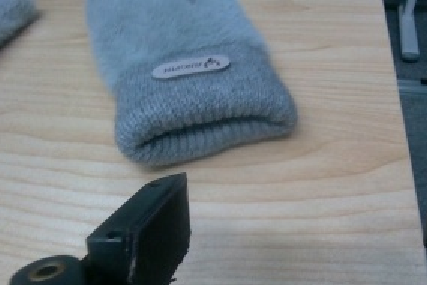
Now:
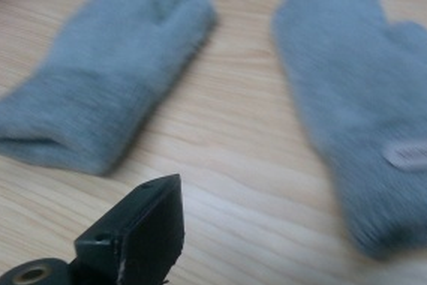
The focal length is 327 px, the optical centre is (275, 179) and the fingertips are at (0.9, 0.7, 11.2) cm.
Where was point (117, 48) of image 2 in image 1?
out of view
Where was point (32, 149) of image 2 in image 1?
out of view
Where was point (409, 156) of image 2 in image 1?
[174, 69]
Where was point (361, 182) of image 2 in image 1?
[127, 97]
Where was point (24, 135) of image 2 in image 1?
out of view
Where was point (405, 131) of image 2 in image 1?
[181, 56]
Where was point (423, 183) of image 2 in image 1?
[177, 84]
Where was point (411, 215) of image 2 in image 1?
[161, 108]
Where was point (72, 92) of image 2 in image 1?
out of view
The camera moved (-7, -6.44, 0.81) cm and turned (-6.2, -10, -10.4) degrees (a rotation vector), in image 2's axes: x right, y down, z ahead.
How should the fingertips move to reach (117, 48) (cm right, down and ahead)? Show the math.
Same point in image 1: out of view, so can't triangulate
Estimated depth: about 20.8 cm
Right of the camera = (x - centre x) * depth / focal length = (117 - 275) * 20.8 / 327 = -10.1 cm
Down from the camera = (y - centre y) * depth / focal length = (48 - 179) * 20.8 / 327 = -8.3 cm
From the fingertips = (right, down, depth) - fingertips = (-10.1, -8.3, 20.8) - (0.9, 0.7, 11.2) = (-11.0, -9.0, 9.6) cm
Between the fingers? no
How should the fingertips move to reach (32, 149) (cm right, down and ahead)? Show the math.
Same point in image 1: out of view, so can't triangulate
Estimated depth: about 17.9 cm
Right of the camera: about -13.5 cm
Down from the camera: about -1.7 cm
From the fingertips = (right, down, depth) - fingertips = (-13.5, -1.7, 17.9) - (0.9, 0.7, 11.2) = (-14.4, -2.4, 6.7) cm
Between the fingers? no
